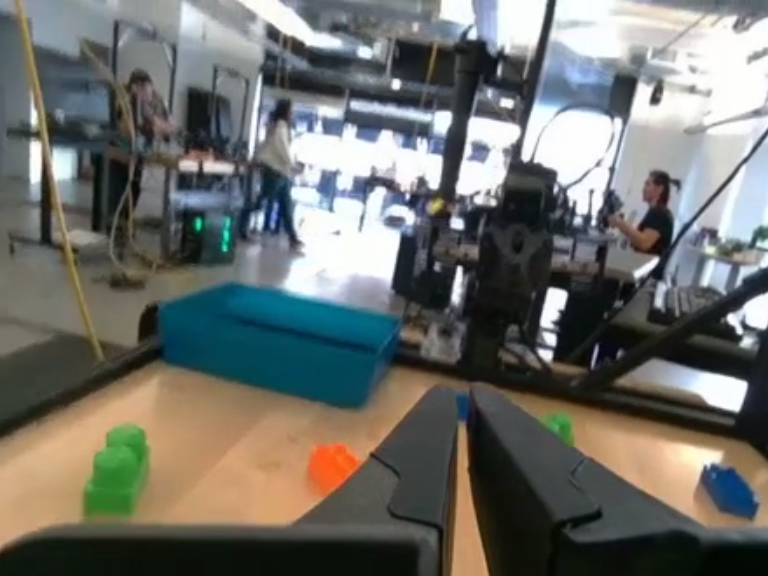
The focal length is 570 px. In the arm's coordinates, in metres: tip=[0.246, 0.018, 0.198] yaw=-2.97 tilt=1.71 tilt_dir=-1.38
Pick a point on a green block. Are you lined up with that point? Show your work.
Green block: pixel (114, 487)
Going straight down, the gripper lands: below the image
Error right in the image ≈ -0.178 m
Error up in the image ≈ 0.241 m
Image right, in the arm's axes = (cos(yaw), sin(yaw)) = (cos(-2.97), sin(-2.97)) = (-0.985, -0.171)
Image up, in the arm's axes = (-sin(yaw), cos(yaw)) = (0.171, -0.985)
Move = error right × image right + error up × image up = -0.178 × (-0.985, -0.171) + 0.241 × (0.171, -0.985) = (0.217, -0.207) m
New position = tip + move = (0.246, 0.018) + (0.217, -0.207) = (0.463, -0.189) m
Distance to move = √(0.217² + (-0.207)²) = 0.300 m
Lined up (within 0.02 m)? 0.300 ≥ 0.02, so no
